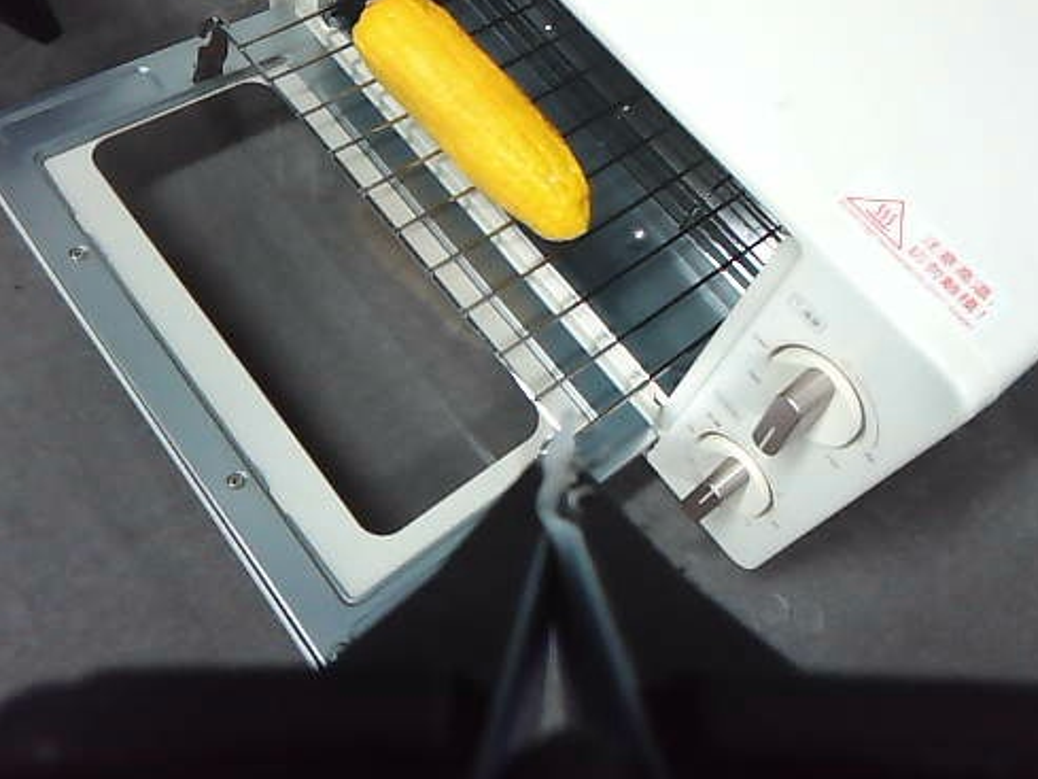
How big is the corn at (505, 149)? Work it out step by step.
Real size ≈ 13.1 cm
Edges: (367, 3), (585, 233)
Size in pixels = √((585 - 367)² + (233 - 3)²) = 317 px
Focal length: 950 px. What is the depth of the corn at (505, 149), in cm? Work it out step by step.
Distance from the camera = focal length × real size / size in pixels = 950 × 13.1 / 317 = 39.3 cm
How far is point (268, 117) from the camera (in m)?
0.50
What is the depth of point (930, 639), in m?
0.43
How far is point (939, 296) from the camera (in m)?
0.27
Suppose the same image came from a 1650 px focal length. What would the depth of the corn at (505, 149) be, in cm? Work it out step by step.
Distance from the camera = focal length × real size / size in pixels = 1650 × 13.1 / 317 = 68.2 cm
